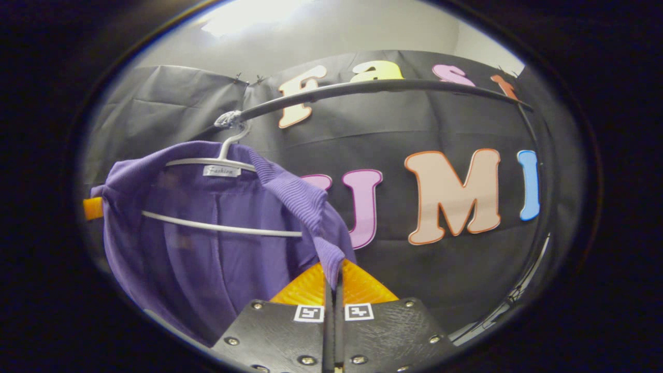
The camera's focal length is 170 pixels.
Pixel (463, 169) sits 37.0 centimeters from the camera.
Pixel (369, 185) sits 46.9 centimeters from the camera.
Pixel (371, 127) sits 48.0 centimeters from the camera.
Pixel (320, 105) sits 55.9 centimeters from the camera.
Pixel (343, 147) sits 51.1 centimeters from the camera.
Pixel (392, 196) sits 44.5 centimeters from the camera.
